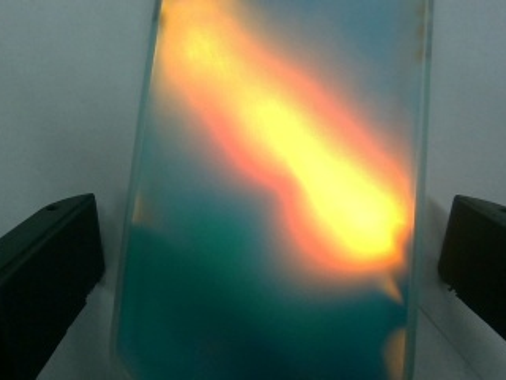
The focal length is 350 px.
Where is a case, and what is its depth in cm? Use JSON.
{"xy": [275, 197], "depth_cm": 8.7}
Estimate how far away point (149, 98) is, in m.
0.099
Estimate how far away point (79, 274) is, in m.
0.074
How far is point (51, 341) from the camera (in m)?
0.064
